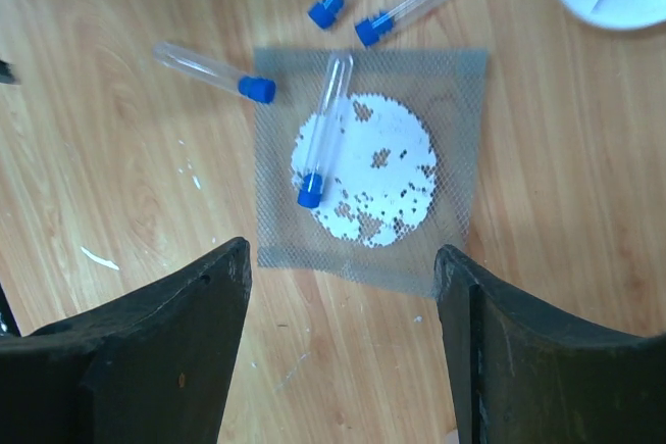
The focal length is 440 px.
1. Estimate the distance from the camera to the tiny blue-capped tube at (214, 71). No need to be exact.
25 centimetres
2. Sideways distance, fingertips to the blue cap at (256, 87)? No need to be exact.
left by 5 centimetres
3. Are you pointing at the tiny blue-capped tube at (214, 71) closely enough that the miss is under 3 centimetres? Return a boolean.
false
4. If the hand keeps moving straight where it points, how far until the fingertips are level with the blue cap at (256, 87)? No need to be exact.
11 centimetres
